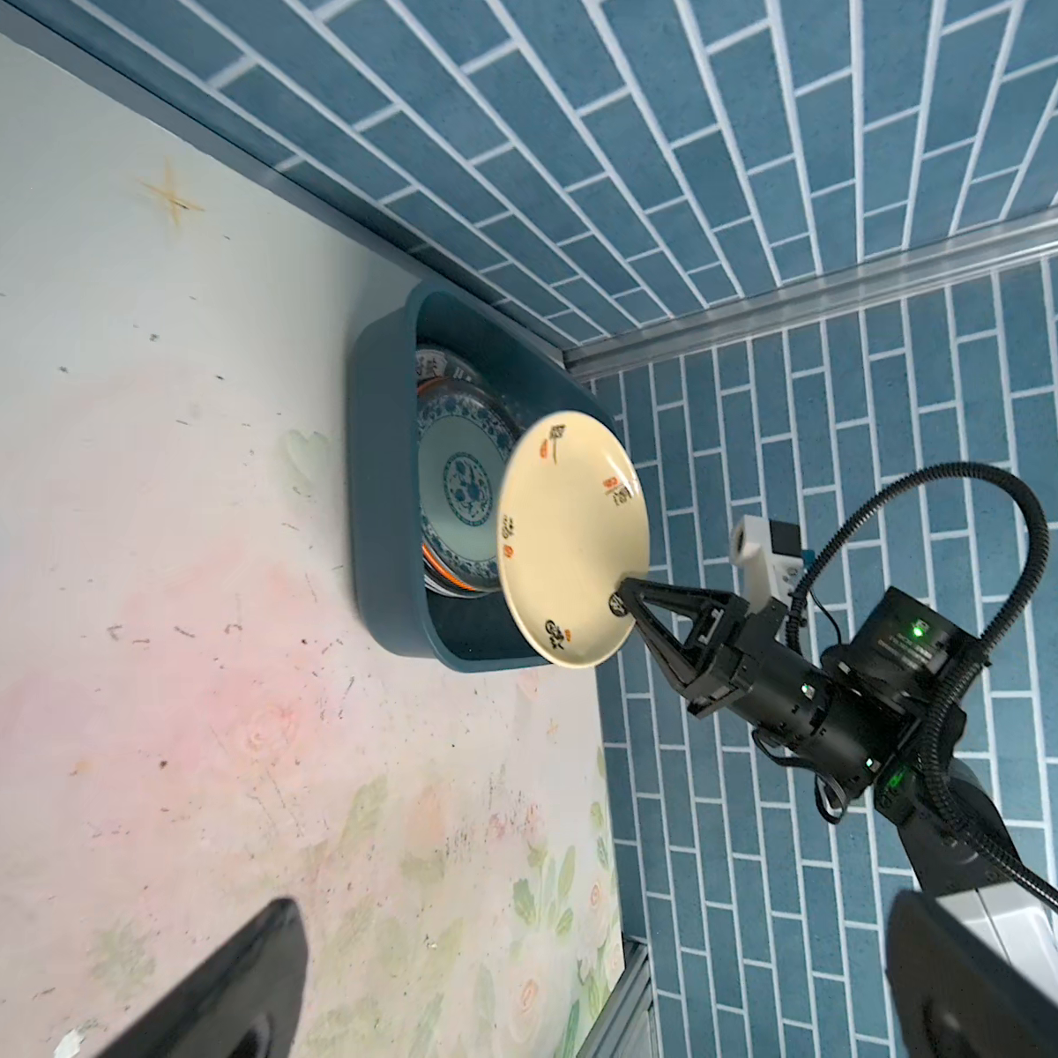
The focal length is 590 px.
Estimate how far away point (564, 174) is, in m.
0.421
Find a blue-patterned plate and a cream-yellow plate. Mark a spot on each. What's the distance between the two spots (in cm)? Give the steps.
Blue-patterned plate: at (466, 431), depth ~ 45.8 cm
Cream-yellow plate: at (572, 504), depth ~ 39.0 cm
Offset across the image ~ 10.4 cm
Depth offset = 45.8 - 39.0 = 6.8 cm
Straight-line distance = sqrt(offset across the image**2 + depth offset**2) = sqrt(10.4**2 + 6.8**2) = 12.4 cm
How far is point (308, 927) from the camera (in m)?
0.346
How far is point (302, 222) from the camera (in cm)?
38.4
